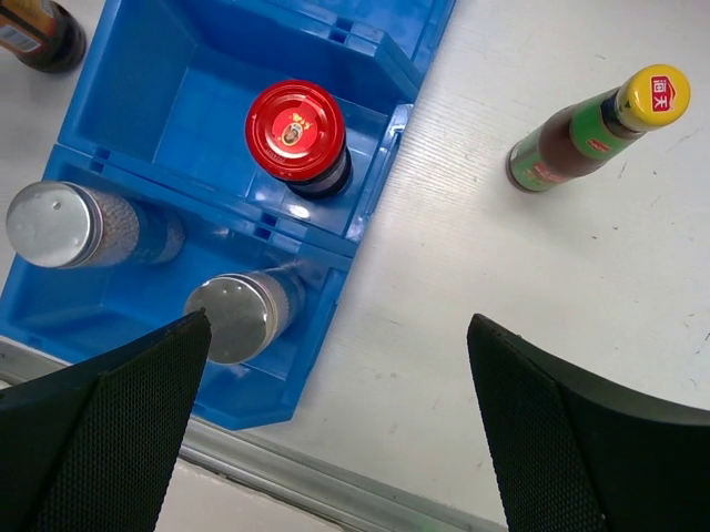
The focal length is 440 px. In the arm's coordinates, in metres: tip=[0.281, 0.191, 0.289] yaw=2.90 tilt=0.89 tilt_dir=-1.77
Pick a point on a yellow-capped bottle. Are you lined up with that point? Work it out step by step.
Yellow-capped bottle: pixel (590, 132)
Going straight down, the gripper lands at: (364, 289)
Gap right in the picture ≈ 0.148 m
Gap up in the picture ≈ 0.105 m
Picture right, in the arm's axes = (cos(yaw), sin(yaw)) = (cos(2.90), sin(2.90)) = (-0.971, 0.239)
Picture up, in the arm's axes = (-sin(yaw), cos(yaw)) = (-0.239, -0.971)
Move = gap right × picture right + gap up × picture up = 0.148 × (-0.971, 0.239) + 0.105 × (-0.239, -0.971) = (-0.169, -0.067) m
Goal = tip + move = (0.281, 0.191) + (-0.169, -0.067) = (0.112, 0.124) m
Distance to move = √((-0.169)² + (-0.067)²) = 0.182 m
Lined up (within 0.02 m)? 0.182 ≥ 0.02, so no
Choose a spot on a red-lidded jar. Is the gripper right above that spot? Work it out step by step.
Red-lidded jar: pixel (294, 121)
Going straight down, the gripper lands at: (364, 289)
Gap right in the picture ≈ -0.041 m
Gap up in the picture ≈ 0.116 m
Picture right, in the arm's axes = (cos(yaw), sin(yaw)) = (cos(2.90), sin(2.90)) = (-0.971, 0.239)
Picture up, in the arm's axes = (-sin(yaw), cos(yaw)) = (-0.239, -0.971)
Move = gap right × picture right + gap up × picture up = -0.041 × (-0.971, 0.239) + 0.116 × (-0.239, -0.971) = (0.012, -0.122) m
Goal = tip + move = (0.281, 0.191) + (0.012, -0.122) = (0.293, 0.069) m
Distance to move = √(0.012² + (-0.122)²) = 0.123 m
Lined up (within 0.02 m)? 0.123 ≥ 0.02, so no
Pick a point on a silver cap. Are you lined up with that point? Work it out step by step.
Silver cap: pixel (52, 227)
Going straight down, the gripper lands at: (364, 289)
Gap right in the picture ≈ -0.196 m
Gap up in the picture ≈ 0.044 m
Picture right, in the arm's axes = (cos(yaw), sin(yaw)) = (cos(2.90), sin(2.90)) = (-0.971, 0.239)
Picture up, in the arm's axes = (-sin(yaw), cos(yaw)) = (-0.239, -0.971)
Move = gap right × picture right + gap up × picture up = -0.196 × (-0.971, 0.239) + 0.044 × (-0.239, -0.971) = (0.180, -0.090) m
Goal = tip + move = (0.281, 0.191) + (0.180, -0.090) = (0.461, 0.101) m
Distance to move = √(0.180² + (-0.090)²) = 0.201 m
Lined up (within 0.02 m)? 0.201 ≥ 0.02, so no
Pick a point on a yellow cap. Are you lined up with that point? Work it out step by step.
Yellow cap: pixel (655, 99)
Going straight down, the gripper lands at: (364, 289)
Gap right in the picture ≈ 0.161 m
Gap up in the picture ≈ 0.109 m
Picture right, in the arm's axes = (cos(yaw), sin(yaw)) = (cos(2.90), sin(2.90)) = (-0.971, 0.239)
Picture up, in the arm's axes = (-sin(yaw), cos(yaw)) = (-0.239, -0.971)
Move = gap right × picture right + gap up × picture up = 0.161 × (-0.971, 0.239) + 0.109 × (-0.239, -0.971) = (-0.182, -0.067) m
Goal = tip + move = (0.281, 0.191) + (-0.182, -0.067) = (0.099, 0.124) m
Distance to move = √((-0.182)² + (-0.067)²) = 0.194 m
Lined up (within 0.02 m)? 0.194 ≥ 0.02, so no
